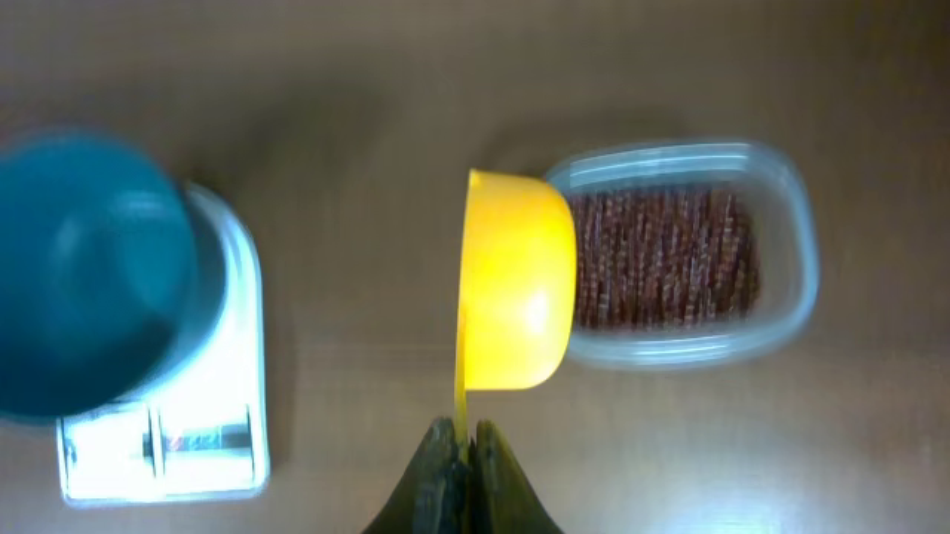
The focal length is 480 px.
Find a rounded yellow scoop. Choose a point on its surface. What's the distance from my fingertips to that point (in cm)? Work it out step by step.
Where the fingertips would meet: at (469, 442), depth ≈ 9.5 cm
Rounded yellow scoop: at (520, 245), depth ≈ 10.5 cm
Ahead = object depth − fingertip depth = 10.5 − 9.5 = 1.0 cm
Right of the fingertips ≈ 1.1 cm
Down from the fingertips ≈ -3.9 cm
Total distance = √(ahead² + right² + down²) = √(1.0² + 1.1² + (-3.9)²) = 4.2 cm
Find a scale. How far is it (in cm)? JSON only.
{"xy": [166, 445], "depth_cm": 34.1}
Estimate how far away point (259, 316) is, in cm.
35.1
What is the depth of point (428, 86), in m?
0.38
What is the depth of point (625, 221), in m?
0.31
